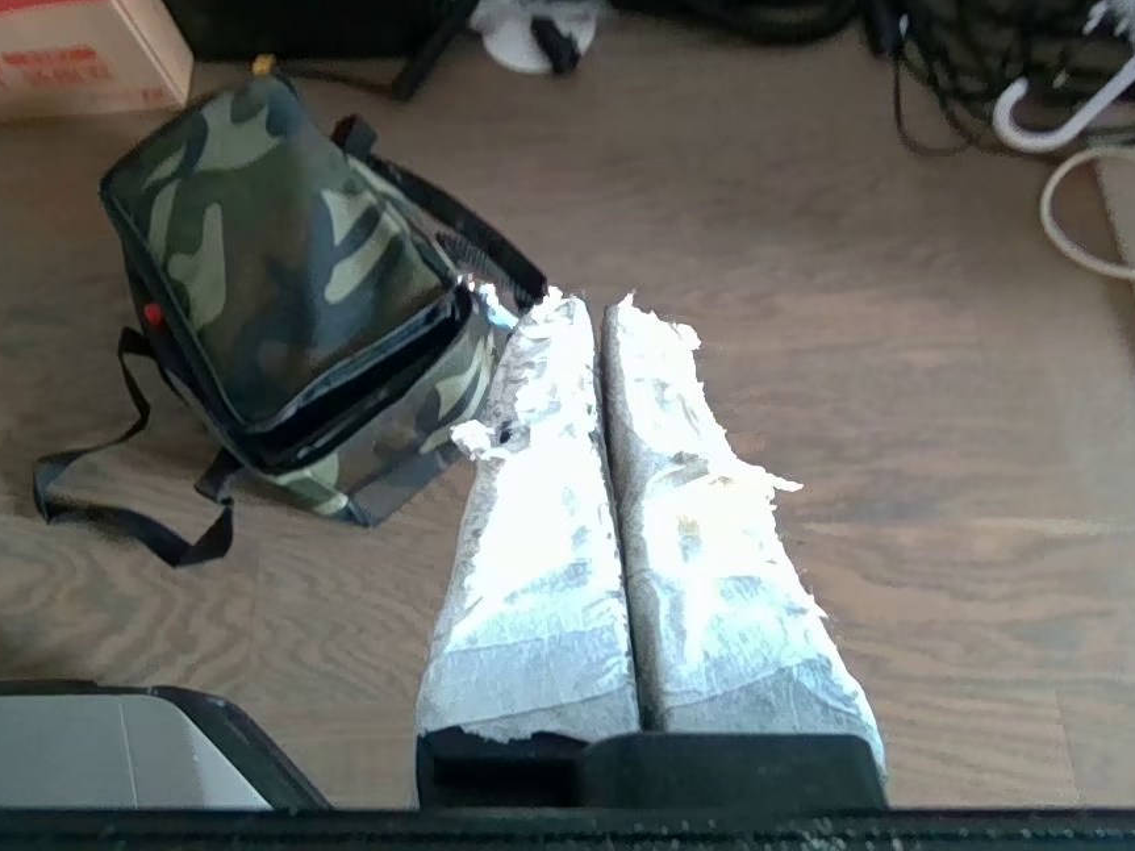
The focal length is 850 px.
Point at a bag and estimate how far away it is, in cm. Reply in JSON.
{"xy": [334, 293], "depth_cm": 59.4}
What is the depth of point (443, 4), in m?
0.86
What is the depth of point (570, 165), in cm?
81.1
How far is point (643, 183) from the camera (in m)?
0.80
